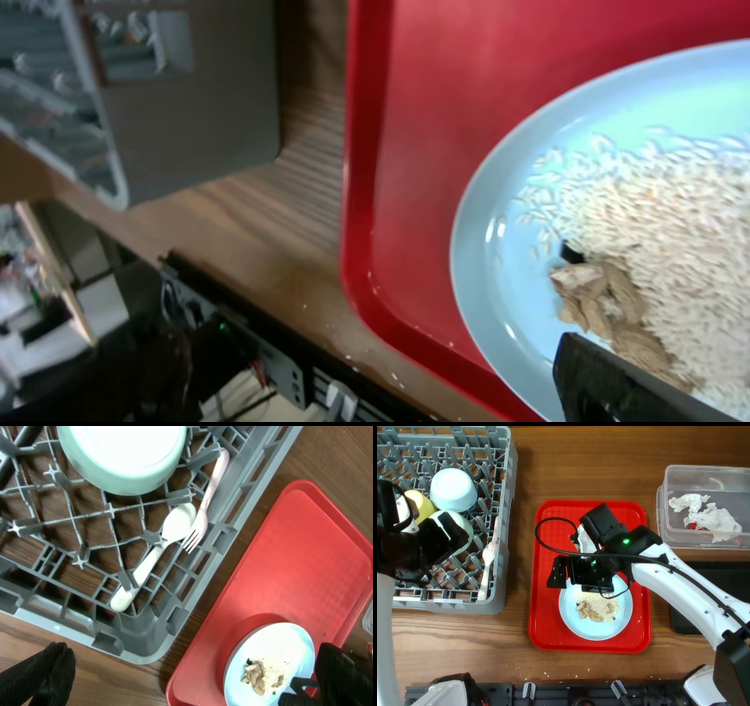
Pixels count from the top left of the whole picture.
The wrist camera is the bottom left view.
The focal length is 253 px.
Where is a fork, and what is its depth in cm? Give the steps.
Location: (207, 492)
Edges: (188, 552), (228, 452)
Size in pixels = sqrt((228 - 188)^2 + (552 - 452)^2) = 108 px
True size: about 13.7 cm
Depth = focal length * true size / size in pixels = 253 * 13.7 / 108 = 32.1 cm
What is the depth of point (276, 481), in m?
0.378
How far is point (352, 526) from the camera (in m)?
0.429
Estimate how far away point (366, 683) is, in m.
0.067
